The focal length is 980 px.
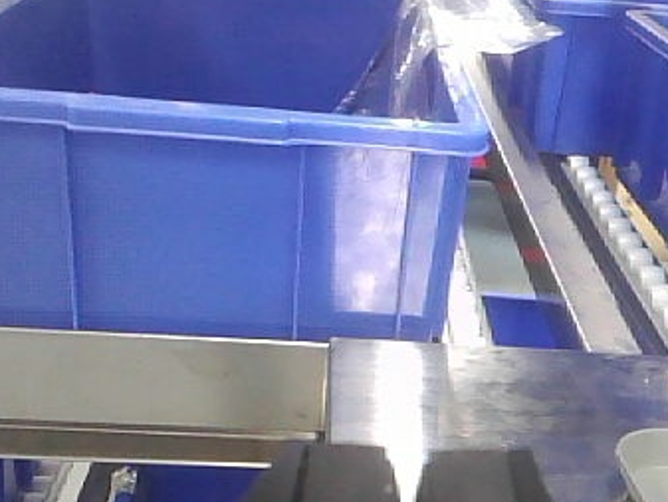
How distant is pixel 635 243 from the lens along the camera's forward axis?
0.863m

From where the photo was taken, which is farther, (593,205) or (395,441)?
(593,205)

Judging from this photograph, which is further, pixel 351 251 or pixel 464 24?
pixel 464 24

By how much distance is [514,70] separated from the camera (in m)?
1.140

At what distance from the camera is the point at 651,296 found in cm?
76.7

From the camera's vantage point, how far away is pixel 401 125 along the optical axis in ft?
1.842

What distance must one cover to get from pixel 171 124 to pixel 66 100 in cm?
5.8

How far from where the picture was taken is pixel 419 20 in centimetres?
84.4

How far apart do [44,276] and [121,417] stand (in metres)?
0.102

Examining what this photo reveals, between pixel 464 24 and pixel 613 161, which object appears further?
pixel 613 161

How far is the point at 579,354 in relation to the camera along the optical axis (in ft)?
1.937

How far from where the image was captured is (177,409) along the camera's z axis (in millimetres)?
626

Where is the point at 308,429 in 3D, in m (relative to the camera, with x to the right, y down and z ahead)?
(-0.016, 0.114, 0.626)

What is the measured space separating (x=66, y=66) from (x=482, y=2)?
37.1 centimetres

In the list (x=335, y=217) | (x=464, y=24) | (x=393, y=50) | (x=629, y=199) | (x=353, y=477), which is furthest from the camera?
(x=629, y=199)

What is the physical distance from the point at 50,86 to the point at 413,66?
31.0 cm

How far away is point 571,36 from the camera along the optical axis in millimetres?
1003

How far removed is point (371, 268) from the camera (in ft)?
1.969

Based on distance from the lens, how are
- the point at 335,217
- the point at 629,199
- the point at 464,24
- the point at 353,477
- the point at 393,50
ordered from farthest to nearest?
1. the point at 629,199
2. the point at 393,50
3. the point at 464,24
4. the point at 335,217
5. the point at 353,477

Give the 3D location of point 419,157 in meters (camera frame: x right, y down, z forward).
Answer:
(0.050, -0.054, 0.570)

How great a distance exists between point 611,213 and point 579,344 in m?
0.322

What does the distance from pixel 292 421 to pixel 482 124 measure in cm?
22.2

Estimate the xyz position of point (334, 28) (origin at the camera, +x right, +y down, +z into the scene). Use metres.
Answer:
(0.001, -0.218, 0.976)
